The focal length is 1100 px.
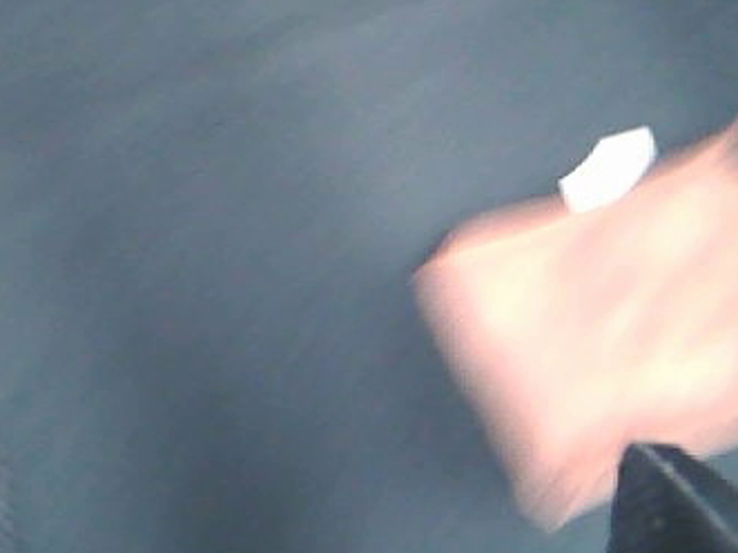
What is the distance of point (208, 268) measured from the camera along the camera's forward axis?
506 mm

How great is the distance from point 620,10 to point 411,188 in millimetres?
146

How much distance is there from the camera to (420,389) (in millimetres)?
499

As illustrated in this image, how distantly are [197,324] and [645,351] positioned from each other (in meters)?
0.205

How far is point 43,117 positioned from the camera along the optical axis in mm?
518

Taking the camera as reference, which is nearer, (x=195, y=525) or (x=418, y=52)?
(x=195, y=525)

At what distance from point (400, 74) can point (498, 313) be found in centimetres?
12.8

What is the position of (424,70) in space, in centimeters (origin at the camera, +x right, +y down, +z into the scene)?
(2.8, -10.2, 54.2)

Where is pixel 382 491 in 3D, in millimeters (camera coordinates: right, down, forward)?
(6, 94, 486)

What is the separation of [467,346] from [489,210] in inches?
2.65

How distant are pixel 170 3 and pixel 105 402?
0.659ft

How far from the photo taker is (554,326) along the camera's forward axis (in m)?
0.513

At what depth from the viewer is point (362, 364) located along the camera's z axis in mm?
500

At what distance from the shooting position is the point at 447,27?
549 millimetres

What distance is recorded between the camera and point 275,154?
52.4cm

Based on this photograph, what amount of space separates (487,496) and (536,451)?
3.0 cm

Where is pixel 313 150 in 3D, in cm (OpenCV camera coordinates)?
(-2.7, -6.1, 52.6)

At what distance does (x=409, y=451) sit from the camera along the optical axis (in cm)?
49.2

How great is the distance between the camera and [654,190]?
53.6 cm

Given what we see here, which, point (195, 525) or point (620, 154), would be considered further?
point (620, 154)
